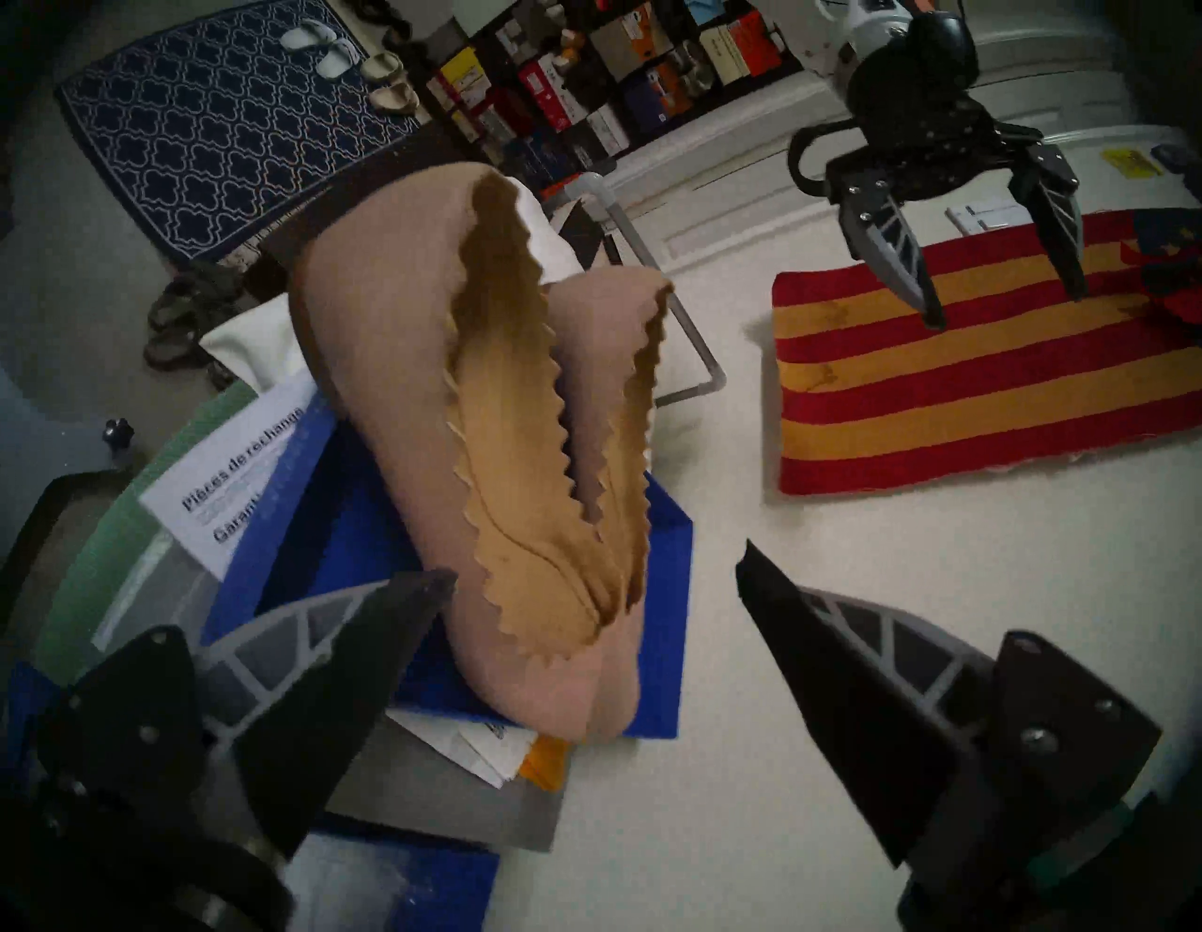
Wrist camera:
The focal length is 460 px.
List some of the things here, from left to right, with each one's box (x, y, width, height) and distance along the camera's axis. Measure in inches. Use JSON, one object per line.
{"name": "white paper", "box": [140, 371, 176, 209], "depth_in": 5.2}
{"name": "dark brown sandal", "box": [143, 294, 98, 77], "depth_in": 33.4}
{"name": "dark brown sandal", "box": [148, 262, 95, 69], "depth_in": 33.6}
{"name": "blue box", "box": [202, 394, 491, 344], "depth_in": 6.2}
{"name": "white sandal", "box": [316, 38, 46, 42], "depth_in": 53.5}
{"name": "beige sandal", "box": [360, 51, 44, 33], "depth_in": 59.1}
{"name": "beige sandal", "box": [369, 79, 50, 36], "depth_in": 61.7}
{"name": "white paper", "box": [386, 709, 120, 80], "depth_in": 7.8}
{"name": "white paper", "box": [458, 722, 79, 58], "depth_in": 8.8}
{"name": "red box", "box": [519, 60, 53, 72], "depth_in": 62.6}
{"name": "grey metal frame", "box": [544, 172, 183, 236], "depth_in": 14.9}
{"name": "red box", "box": [729, 12, 54, 64], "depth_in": 51.3}

